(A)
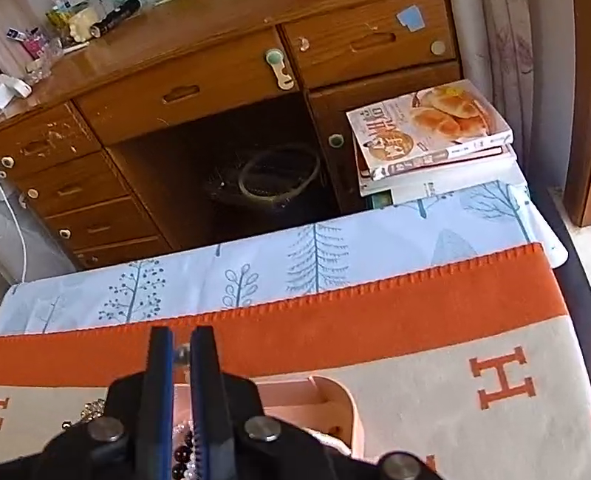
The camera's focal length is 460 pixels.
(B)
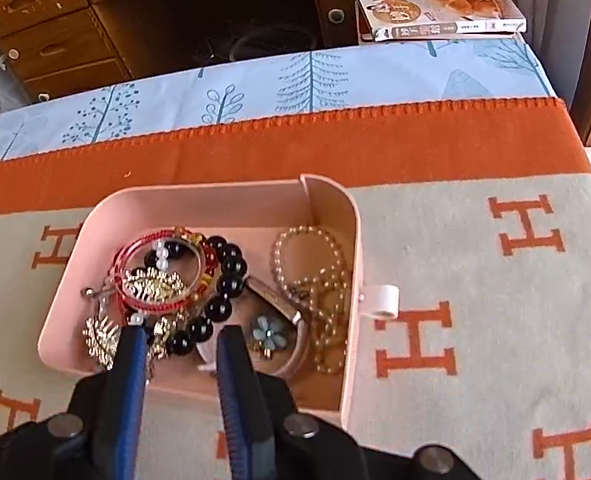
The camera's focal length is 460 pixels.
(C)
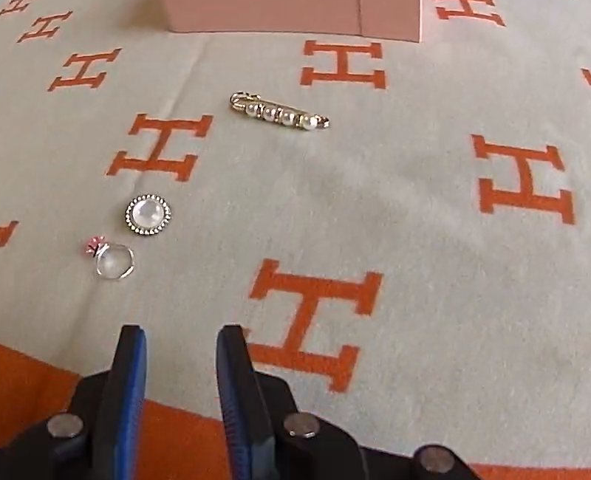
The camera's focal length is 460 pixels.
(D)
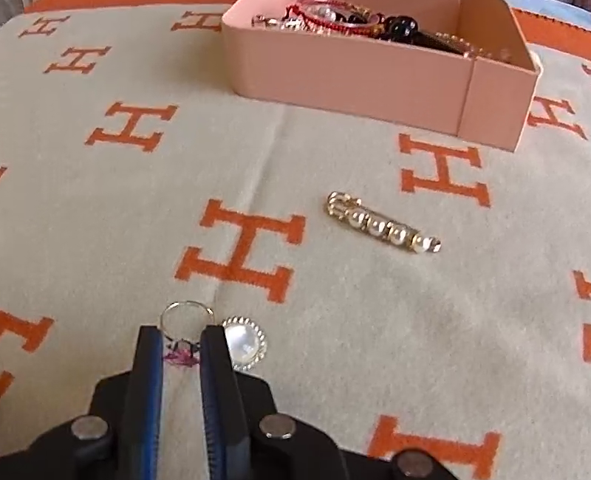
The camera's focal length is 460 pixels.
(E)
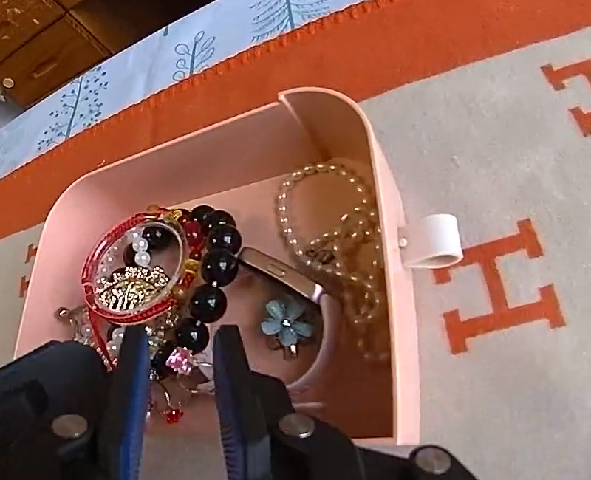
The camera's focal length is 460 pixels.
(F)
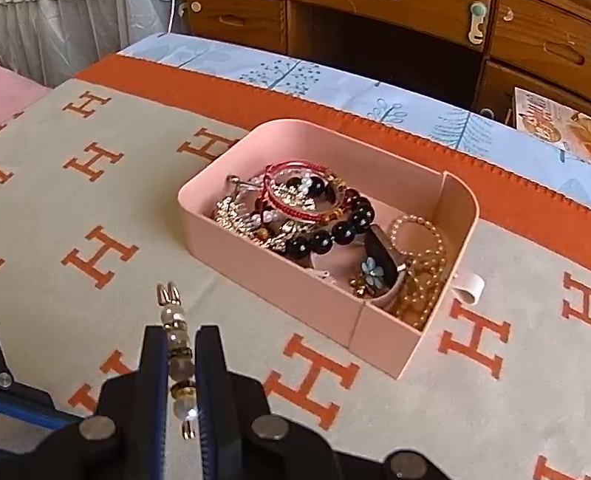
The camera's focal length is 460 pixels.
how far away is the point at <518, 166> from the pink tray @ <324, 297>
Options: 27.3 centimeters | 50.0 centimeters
27.3 centimeters
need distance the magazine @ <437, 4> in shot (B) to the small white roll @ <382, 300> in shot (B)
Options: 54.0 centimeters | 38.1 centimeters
54.0 centimeters
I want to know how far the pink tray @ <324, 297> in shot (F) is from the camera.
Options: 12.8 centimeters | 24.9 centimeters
24.9 centimeters
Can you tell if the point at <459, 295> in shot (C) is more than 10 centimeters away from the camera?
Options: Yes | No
Yes
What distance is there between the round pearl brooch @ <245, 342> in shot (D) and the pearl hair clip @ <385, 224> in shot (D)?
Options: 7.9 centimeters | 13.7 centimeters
7.9 centimeters
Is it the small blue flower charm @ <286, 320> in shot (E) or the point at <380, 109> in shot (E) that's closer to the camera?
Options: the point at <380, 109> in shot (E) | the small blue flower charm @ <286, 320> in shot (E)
the small blue flower charm @ <286, 320> in shot (E)
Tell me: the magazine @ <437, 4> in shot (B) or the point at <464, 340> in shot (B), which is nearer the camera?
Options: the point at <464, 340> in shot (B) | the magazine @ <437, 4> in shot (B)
the point at <464, 340> in shot (B)
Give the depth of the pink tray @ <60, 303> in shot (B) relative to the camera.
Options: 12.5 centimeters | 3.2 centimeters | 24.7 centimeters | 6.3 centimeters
24.7 centimeters
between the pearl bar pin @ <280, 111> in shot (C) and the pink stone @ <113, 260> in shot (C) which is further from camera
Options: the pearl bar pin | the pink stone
the pearl bar pin
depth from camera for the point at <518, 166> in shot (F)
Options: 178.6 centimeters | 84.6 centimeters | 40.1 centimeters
40.1 centimeters
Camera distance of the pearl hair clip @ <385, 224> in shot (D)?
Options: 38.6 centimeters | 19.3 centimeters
19.3 centimeters
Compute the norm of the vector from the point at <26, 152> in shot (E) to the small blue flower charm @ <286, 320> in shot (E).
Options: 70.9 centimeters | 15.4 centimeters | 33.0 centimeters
33.0 centimeters
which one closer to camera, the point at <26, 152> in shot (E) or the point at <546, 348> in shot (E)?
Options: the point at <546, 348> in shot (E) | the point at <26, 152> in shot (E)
the point at <546, 348> in shot (E)
